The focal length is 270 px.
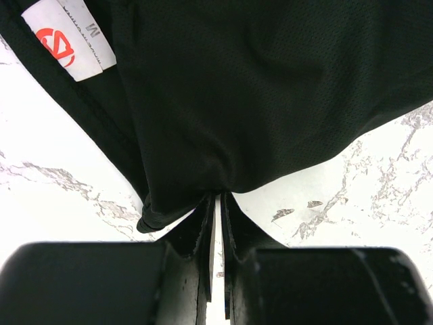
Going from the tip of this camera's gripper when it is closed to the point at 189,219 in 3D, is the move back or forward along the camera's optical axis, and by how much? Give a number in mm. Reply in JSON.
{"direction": "back", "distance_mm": 46}

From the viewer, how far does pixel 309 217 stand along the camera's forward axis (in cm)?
16.6

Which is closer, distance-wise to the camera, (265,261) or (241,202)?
(265,261)

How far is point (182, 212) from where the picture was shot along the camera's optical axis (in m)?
0.15

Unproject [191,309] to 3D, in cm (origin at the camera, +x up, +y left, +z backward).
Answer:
(-3.4, 0.7, -6.1)

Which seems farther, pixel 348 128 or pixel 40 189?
pixel 40 189

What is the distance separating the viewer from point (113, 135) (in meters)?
0.13

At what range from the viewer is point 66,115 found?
12.4 cm

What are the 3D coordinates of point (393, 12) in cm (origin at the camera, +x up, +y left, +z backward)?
(5.9, -6.8, -10.2)

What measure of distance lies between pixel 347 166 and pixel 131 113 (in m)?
0.12

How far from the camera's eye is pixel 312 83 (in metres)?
0.11

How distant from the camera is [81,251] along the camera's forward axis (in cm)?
3.4

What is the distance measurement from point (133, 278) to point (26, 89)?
0.12 meters

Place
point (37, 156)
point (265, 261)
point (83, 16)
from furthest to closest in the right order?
1. point (37, 156)
2. point (83, 16)
3. point (265, 261)

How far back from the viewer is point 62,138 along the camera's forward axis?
0.424ft

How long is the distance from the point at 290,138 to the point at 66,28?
10.6 cm

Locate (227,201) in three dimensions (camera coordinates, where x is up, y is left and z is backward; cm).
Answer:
(-1.8, -0.4, -12.8)

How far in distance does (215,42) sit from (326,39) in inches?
1.70

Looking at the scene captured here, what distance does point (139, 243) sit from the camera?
35 millimetres

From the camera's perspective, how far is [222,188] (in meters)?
0.15

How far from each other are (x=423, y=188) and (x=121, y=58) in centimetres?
18.2

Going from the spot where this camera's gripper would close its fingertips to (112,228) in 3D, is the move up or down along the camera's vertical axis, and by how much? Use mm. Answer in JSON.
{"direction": "down", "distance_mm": 20}

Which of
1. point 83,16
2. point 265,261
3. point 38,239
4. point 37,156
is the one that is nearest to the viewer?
point 265,261

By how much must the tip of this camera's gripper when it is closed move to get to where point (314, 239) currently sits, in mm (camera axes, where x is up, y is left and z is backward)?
(-32, -64, -25)

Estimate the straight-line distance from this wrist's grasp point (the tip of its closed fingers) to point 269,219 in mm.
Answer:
38

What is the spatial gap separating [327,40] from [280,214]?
0.10 m

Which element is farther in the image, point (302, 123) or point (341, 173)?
point (341, 173)
